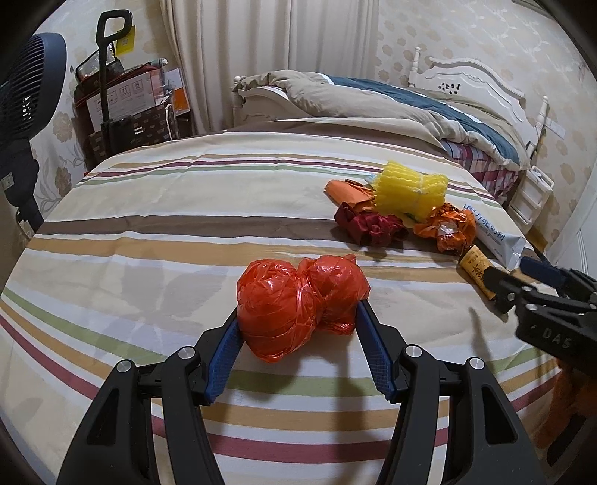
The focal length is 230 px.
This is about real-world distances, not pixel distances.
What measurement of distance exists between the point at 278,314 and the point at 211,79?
1989 millimetres

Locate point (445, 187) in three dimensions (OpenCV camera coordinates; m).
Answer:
(0.129, -0.056, 0.168)

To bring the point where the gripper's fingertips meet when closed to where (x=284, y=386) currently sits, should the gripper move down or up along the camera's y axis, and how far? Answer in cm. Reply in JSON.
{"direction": "down", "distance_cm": 4.1}

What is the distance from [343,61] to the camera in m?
1.69

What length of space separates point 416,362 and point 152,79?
119.4 cm

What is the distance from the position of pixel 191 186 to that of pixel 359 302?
234 millimetres

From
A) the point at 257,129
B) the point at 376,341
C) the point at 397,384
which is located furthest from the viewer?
the point at 257,129

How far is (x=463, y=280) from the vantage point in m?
0.17

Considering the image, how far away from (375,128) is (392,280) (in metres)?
0.34

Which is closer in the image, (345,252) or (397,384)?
(397,384)

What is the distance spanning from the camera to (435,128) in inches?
18.77

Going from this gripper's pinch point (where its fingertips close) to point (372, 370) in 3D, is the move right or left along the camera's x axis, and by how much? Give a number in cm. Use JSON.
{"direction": "right", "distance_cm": 3.1}

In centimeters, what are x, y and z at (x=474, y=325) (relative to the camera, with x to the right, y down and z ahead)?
(13.9, 6.0, 13.6)

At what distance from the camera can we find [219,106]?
1543mm

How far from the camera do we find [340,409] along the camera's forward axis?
10.3 cm

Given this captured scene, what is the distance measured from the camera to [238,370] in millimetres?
116

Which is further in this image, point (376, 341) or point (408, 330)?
point (408, 330)

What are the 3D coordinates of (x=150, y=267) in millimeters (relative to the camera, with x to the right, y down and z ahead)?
(-125, 14, 162)

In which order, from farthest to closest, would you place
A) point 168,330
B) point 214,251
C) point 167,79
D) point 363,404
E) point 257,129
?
point 167,79, point 257,129, point 214,251, point 168,330, point 363,404

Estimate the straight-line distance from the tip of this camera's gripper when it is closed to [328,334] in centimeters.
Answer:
2.5

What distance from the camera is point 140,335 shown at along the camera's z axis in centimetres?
12.1

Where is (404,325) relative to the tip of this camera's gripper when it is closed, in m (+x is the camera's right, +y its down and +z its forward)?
(0.072, 0.016, 0.009)

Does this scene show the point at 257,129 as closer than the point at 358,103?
Yes

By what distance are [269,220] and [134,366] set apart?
0.17 metres

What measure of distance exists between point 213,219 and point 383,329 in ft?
0.58

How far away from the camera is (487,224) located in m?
0.18

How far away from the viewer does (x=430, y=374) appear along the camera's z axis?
0.196ft
